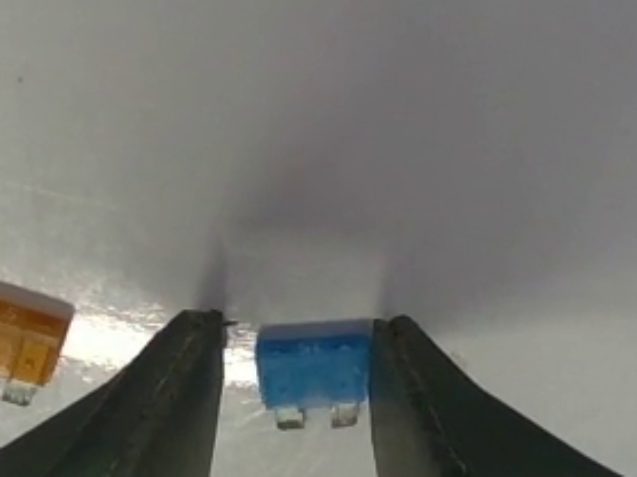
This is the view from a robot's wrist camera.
What's the depth of the surface at (x=383, y=386) in this frame (inches)?
Answer: Approx. 4.9 in
am i right that the surface at (x=221, y=384) is further from camera than the surface at (x=182, y=455)
(Y/N)
Answer: Y
what depth is the surface at (x=431, y=354) at
Report lengths in inches.
Answer: Approx. 4.8 in
Distance of the surface at (x=182, y=455) relative to the surface at (x=92, y=427) (inches)?
Answer: Approx. 0.5 in
depth check: the surface at (x=92, y=427) vs the surface at (x=95, y=200), which is farther
Answer: The surface at (x=95, y=200)
